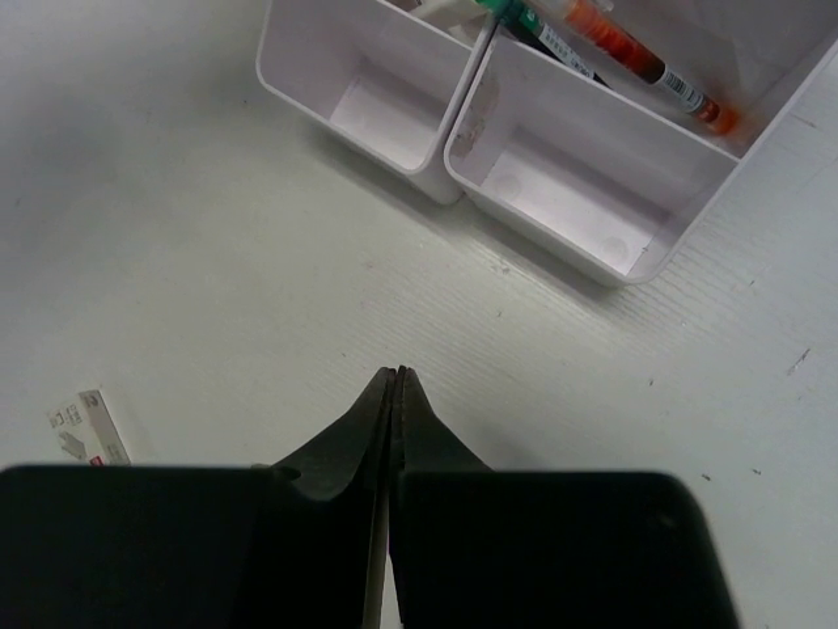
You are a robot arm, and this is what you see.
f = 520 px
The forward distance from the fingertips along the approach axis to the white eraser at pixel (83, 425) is 7 centimeters.
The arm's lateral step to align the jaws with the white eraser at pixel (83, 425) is 21 centimeters to the left.
